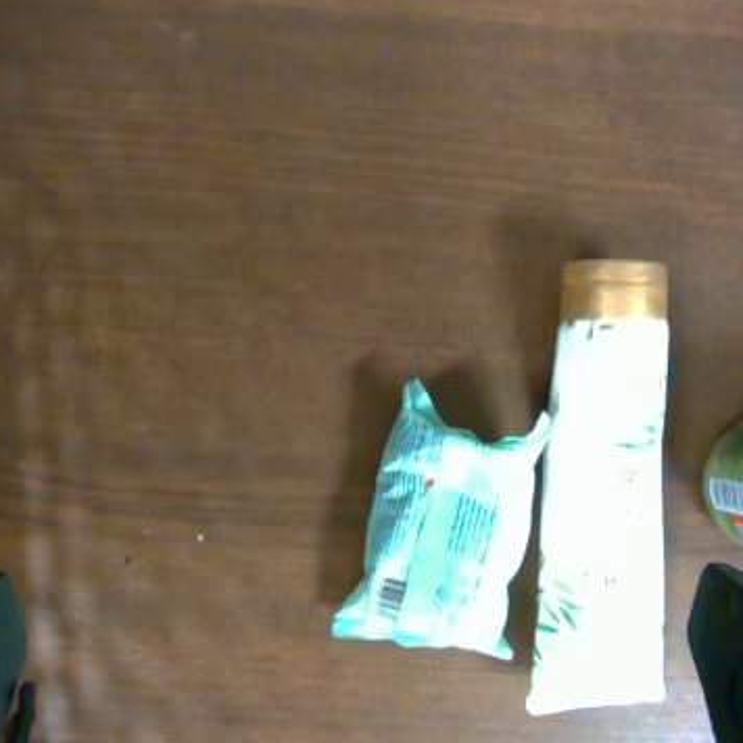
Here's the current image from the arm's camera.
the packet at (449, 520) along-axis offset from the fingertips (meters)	0.177
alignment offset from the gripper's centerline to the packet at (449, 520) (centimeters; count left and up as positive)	[-4.1, -12.6]
